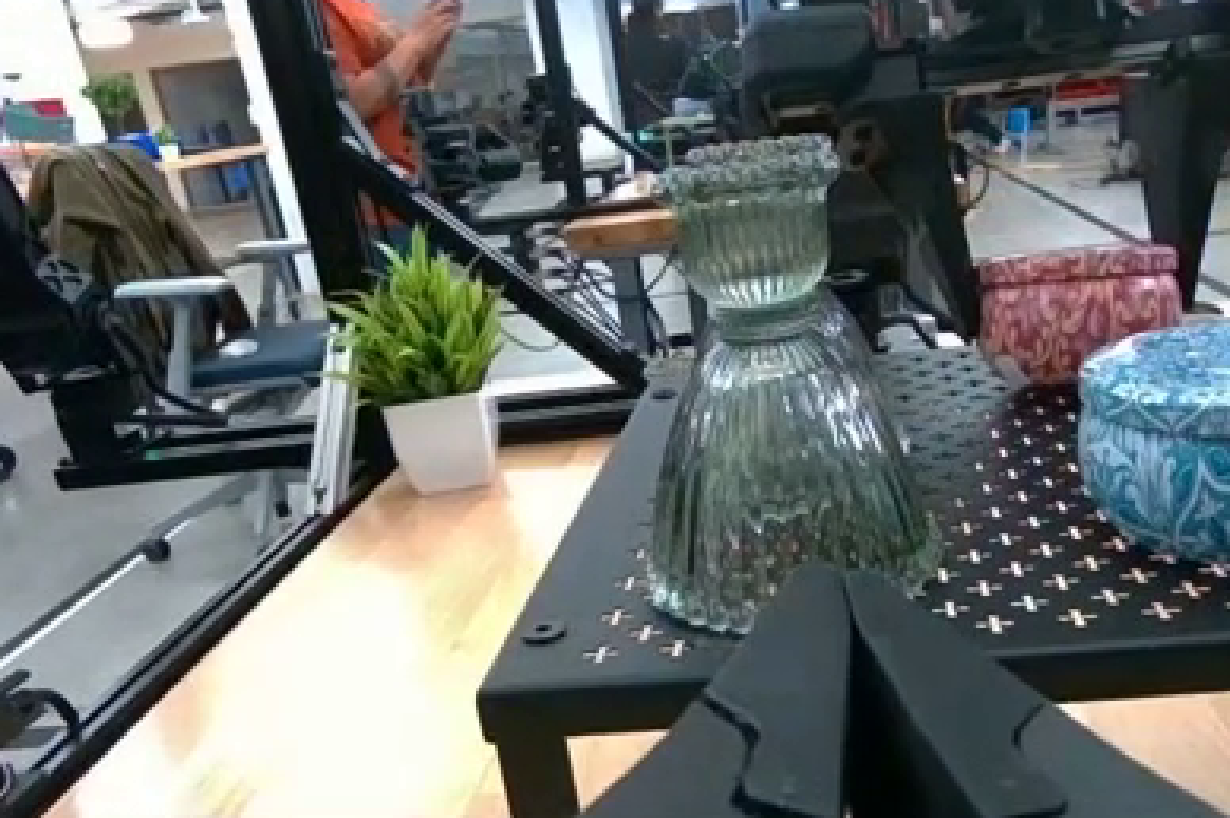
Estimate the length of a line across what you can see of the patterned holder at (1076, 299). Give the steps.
Actual span ≈ 6.0 cm
Opposite edges: (985, 324), (1181, 307)
Span in the image = √((1181 - 985)² + (324 - 307)²) = 197 px
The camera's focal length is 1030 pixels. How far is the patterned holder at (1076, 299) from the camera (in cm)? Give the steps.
Distance = focal length · actual span / span in the image = 1030 · 6.0 / 197 = 31.4 cm
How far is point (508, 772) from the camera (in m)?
0.21
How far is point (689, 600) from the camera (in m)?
0.22
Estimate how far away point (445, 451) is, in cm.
67.7
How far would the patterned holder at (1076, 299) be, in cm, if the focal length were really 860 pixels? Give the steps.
Distance = focal length · actual span / span in the image = 860 · 6.0 / 197 = 26.2 cm
